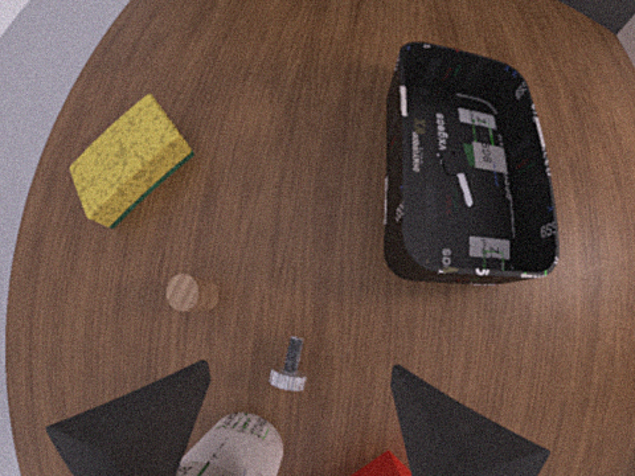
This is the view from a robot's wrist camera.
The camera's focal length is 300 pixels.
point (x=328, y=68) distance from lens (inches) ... 9.9
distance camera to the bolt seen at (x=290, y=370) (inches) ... 7.2
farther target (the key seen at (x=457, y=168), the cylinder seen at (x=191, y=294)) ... key
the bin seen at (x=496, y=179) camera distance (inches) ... 8.7
